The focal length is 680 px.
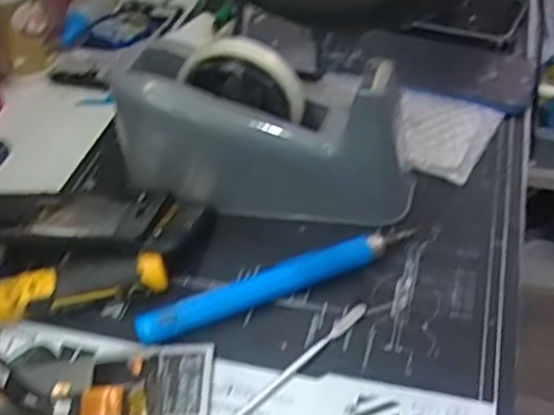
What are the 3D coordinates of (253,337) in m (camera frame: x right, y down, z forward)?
(-0.014, 0.078, 0.410)

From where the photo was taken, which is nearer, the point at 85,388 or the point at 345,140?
the point at 85,388

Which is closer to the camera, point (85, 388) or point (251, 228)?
point (85, 388)

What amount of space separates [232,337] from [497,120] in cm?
27.5

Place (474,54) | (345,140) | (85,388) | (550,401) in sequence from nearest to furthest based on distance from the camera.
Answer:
(85,388) → (345,140) → (474,54) → (550,401)

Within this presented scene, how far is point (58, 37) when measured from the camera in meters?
0.644

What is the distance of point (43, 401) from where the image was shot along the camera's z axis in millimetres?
371

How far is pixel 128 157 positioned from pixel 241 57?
0.116 metres

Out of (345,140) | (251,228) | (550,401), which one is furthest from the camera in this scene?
(550,401)

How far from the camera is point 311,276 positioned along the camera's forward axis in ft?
1.401

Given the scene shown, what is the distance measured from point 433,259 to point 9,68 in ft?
1.352

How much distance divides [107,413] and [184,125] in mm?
189

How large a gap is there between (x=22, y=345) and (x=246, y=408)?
146 millimetres

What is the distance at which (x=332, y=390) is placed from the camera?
379 mm

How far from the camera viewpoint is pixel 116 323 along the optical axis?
427mm

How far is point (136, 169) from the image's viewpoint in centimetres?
48.4

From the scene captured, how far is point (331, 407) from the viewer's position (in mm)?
371

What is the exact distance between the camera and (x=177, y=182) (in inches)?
18.85

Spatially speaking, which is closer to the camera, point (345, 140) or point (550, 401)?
point (345, 140)

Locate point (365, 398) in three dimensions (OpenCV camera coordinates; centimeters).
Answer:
(4.9, 10.5, 37.2)

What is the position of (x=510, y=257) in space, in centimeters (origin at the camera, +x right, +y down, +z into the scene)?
(15.1, 3.2, 43.8)

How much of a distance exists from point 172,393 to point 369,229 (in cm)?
17.3

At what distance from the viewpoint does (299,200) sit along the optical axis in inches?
18.31
